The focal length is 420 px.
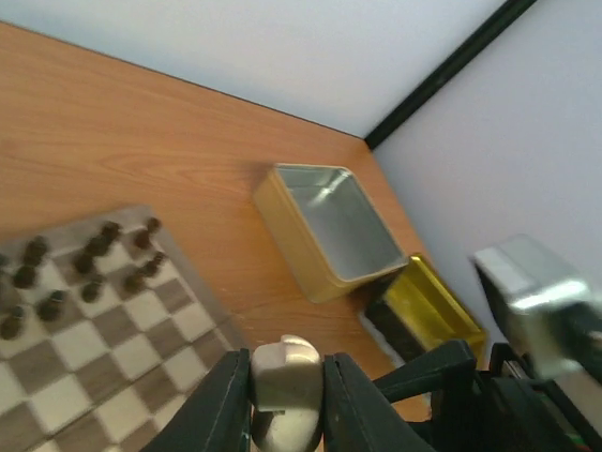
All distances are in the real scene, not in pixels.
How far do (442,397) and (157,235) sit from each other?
29.7cm

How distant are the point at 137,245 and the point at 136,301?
0.06m

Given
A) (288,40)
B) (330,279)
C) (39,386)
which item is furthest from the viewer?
(288,40)

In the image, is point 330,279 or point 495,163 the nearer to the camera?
point 330,279

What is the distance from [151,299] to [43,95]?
0.890ft

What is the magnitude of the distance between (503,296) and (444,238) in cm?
74.6

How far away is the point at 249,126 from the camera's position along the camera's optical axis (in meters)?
0.68

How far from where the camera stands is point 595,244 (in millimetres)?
685

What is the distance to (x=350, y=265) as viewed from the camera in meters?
0.62

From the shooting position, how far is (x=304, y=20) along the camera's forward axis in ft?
2.14

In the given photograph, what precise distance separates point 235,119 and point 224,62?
0.305ft

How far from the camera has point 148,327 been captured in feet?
1.12

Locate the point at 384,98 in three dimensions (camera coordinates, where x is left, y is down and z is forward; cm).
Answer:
(-17.5, -27.1, 89.6)

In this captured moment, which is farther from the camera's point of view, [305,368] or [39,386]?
[39,386]

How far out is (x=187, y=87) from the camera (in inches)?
24.77

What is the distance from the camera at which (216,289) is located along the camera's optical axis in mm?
442

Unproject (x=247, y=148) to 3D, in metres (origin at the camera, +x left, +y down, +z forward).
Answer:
(0.081, -0.118, 0.637)

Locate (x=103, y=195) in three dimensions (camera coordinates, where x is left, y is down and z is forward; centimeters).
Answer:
(20.2, -3.1, 41.8)

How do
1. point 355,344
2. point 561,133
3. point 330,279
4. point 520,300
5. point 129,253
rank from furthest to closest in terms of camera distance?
point 561,133, point 355,344, point 330,279, point 129,253, point 520,300

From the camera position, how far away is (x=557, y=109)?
2.425ft

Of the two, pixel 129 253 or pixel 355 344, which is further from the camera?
pixel 355 344

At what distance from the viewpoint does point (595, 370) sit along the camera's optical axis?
13.9cm

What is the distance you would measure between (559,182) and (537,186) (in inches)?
1.36
